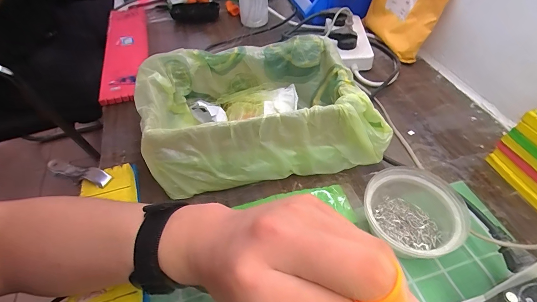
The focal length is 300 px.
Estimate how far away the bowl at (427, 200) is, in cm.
32.1
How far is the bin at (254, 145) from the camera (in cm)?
38.9
